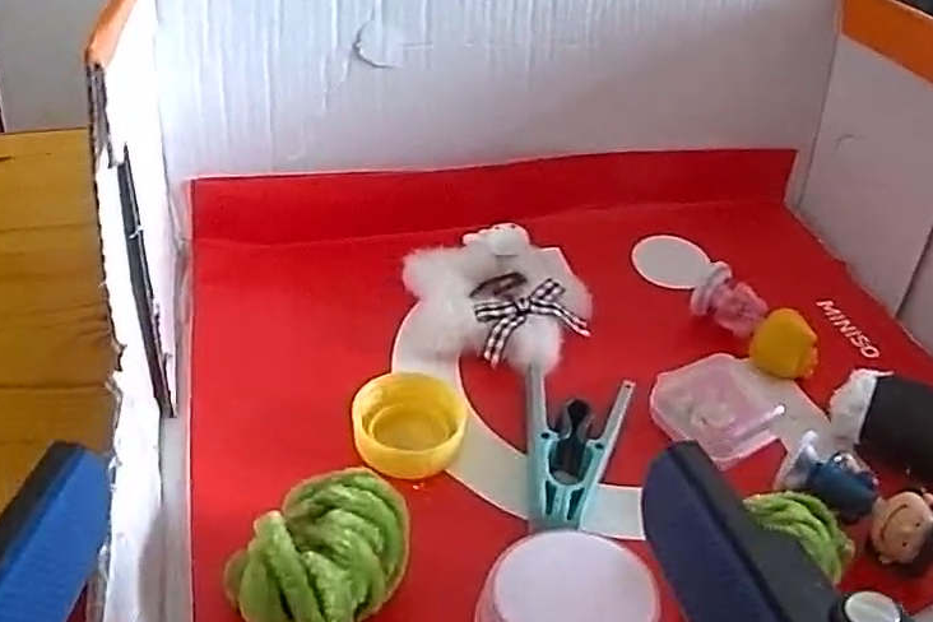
If a finger tracing straight across the picture must touch the green yarn ball before the white round lid, does it start from the left or right?
left

Relative to the yellow toy, does the green yarn ball belong to the foreground or the background of the shot?
the foreground

If this image were mirrored top-to-bottom, would the white round lid then be to the left or right of the black-and-white roll?
left

Suppose someone rolled the yellow cap at (407, 426) directly at the yellow toy. Would it head toward the right or left of the photo?
right

In a horizontally flipped copy of this photo, is the green yarn ball to the left or right of the black-and-white roll?
right

If a gradient fades the image to black at its top edge, which of the yellow cap at (407, 426) or the white fluffy bow clip at (492, 305) would be dimmed more?
the white fluffy bow clip

